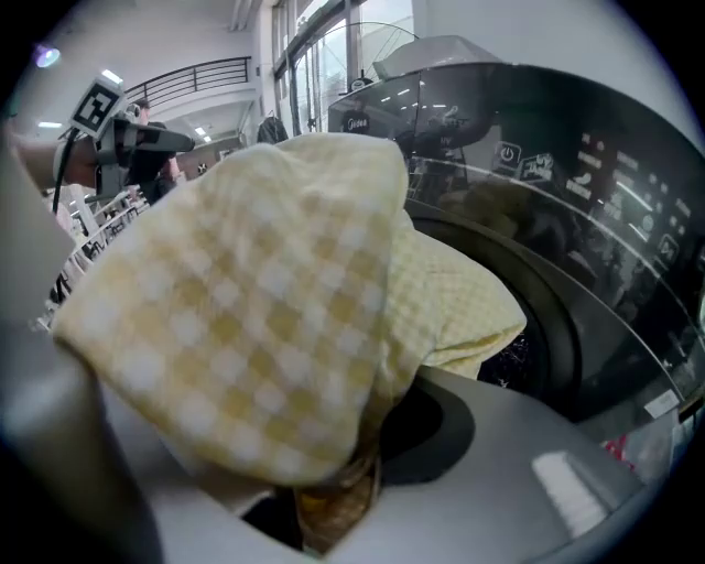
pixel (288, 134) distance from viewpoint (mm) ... 2441
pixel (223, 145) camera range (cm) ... 381.7
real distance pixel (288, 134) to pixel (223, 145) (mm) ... 3720
